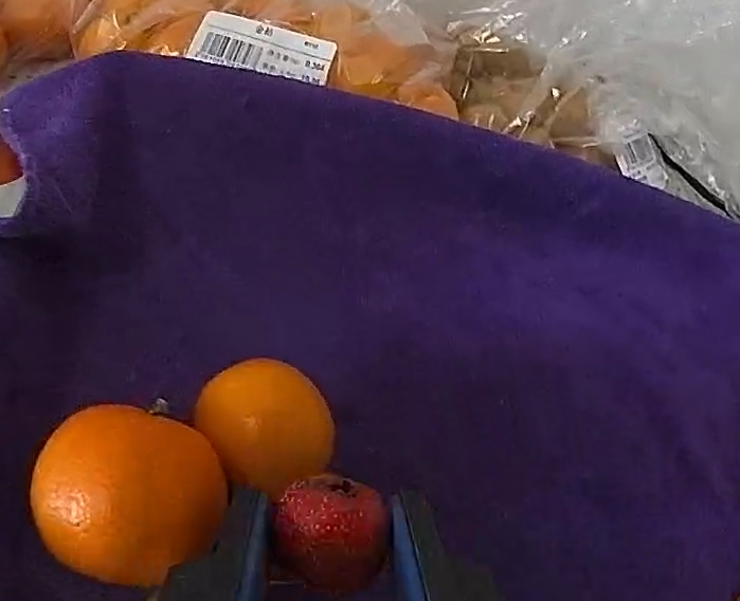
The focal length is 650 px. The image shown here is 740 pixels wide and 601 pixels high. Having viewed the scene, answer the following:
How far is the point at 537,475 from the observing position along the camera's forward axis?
187 millimetres

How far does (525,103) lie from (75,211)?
0.636ft

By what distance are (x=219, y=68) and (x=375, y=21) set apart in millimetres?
86

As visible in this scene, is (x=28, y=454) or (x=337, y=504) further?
(x=28, y=454)

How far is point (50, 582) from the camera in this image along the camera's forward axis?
0.401ft

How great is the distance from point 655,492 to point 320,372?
11.9 centimetres

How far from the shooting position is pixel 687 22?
29.0 cm

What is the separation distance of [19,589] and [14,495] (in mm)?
22

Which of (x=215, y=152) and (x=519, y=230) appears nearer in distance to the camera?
(x=215, y=152)

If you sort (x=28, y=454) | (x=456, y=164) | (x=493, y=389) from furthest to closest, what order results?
(x=456, y=164) > (x=493, y=389) > (x=28, y=454)

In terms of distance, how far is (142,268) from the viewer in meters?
0.19

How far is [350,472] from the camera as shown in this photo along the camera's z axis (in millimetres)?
170

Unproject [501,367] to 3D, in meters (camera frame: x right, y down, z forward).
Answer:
(0.043, 0.022, 0.209)

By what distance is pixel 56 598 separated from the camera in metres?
0.12

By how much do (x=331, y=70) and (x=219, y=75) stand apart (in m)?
0.05

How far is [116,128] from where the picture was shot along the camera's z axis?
7.57 inches

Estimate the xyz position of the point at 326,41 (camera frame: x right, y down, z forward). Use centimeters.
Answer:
(-1.6, -10.4, 24.5)

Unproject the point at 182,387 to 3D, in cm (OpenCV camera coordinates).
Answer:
(-5.1, 2.3, 17.0)

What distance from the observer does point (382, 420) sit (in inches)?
7.19

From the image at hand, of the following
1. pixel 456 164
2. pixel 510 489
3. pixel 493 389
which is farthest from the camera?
pixel 456 164

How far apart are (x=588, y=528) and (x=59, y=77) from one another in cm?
21.9

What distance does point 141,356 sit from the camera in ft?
0.56

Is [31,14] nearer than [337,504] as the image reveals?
No
